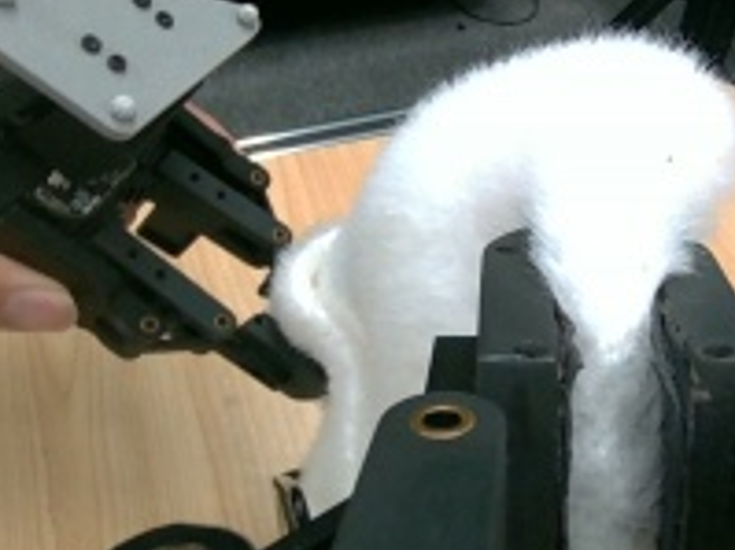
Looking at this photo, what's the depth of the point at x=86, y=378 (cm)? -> 42.1 cm or so.
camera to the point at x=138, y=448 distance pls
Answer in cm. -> 39.5 cm or so.
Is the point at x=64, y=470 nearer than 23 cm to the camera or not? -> no
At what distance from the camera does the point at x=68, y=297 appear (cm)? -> 24.7 cm.
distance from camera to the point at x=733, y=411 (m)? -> Roughly 0.073 m.
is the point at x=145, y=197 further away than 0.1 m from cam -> yes
